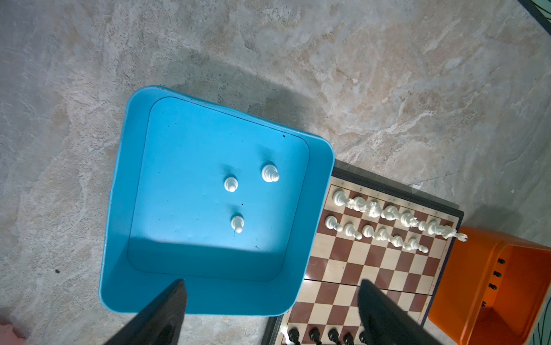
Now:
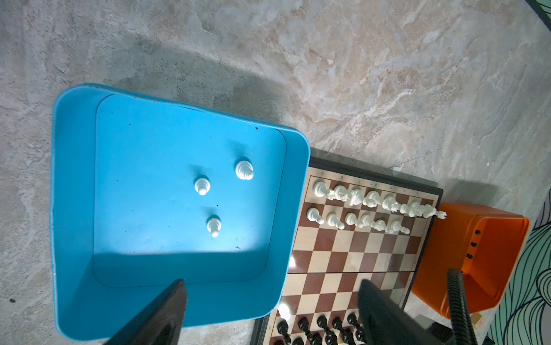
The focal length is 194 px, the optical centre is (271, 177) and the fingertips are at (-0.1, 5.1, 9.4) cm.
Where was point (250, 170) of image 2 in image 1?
[275, 173]
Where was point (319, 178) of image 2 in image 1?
[339, 188]
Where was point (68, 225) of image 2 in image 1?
[119, 205]
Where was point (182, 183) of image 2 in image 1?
[213, 180]
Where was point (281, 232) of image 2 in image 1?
[299, 236]
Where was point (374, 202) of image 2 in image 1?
[392, 215]
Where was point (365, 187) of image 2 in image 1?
[383, 201]
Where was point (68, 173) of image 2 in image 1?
[127, 160]
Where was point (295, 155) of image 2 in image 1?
[318, 162]
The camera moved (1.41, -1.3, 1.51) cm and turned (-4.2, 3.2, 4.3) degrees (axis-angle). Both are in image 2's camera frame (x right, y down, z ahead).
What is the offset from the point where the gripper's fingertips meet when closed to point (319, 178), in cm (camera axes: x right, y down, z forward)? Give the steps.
Same point in image 1: (339, 188)
Lens distortion: small
Corrected for the turn = (339, 188) rotated by (4.2, -3.2, -4.3) degrees = (327, 169)
Disparity in y = 169 − 178 = -9 px, too small to triangulate
Depth by eye ≈ 24.2 cm
Right of the camera = (x − centre x) × depth / focal length = (319 − 271) × 24.2 / 194 = 6.0 cm
Down from the camera = (y − centre y) × depth / focal length = (178 − 177) × 24.2 / 194 = 0.1 cm
Offset = (right, down, depth) − fingertips = (6.0, 0.1, 24.2) − (-0.1, 5.1, 9.4) = (6.1, -5.0, 14.8) cm
If I closed now, would that point be between the fingertips? no
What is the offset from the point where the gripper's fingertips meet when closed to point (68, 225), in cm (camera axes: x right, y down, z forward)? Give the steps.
Same point in image 1: (119, 205)
Lens distortion: small
Corrected for the turn = (119, 205) rotated by (4.2, -3.2, -4.3) degrees = (105, 204)
Disparity in x = 105 − 68 = 37 px
Pixels from centre = 105 − 271 = -166 px
Depth = (focal length × move right − pixels from centre × move ahead) / disparity = (194 × 1.41 − (-166) × 1.51) / 37 = (273.54 − (-250.66)) / 37 = 524.2 / 37 = 14.2 cm
Right of the camera ≈ -14.9 cm
Down from the camera ≈ 3.3 cm
Offset = (right, down, depth) − fingertips = (-14.9, 3.3, 14.2) − (-0.1, 5.1, 9.4) = (-14.8, -1.8, 4.8) cm
If I closed now, would that point be between the fingertips? no
